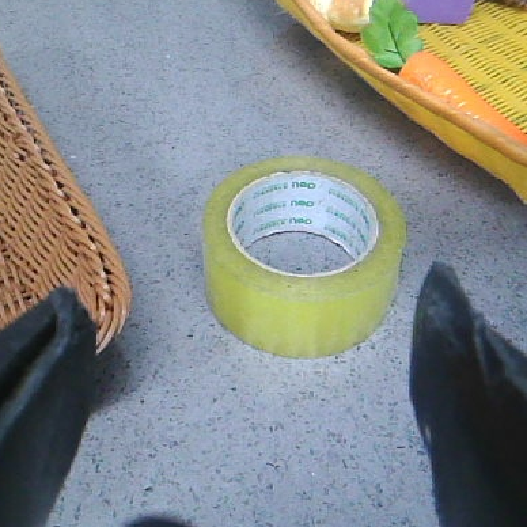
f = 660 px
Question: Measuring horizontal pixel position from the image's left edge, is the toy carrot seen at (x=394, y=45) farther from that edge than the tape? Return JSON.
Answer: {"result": "yes"}

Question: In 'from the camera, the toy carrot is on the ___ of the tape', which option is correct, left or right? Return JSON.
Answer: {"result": "right"}

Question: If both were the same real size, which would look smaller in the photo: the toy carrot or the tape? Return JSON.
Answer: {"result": "the toy carrot"}

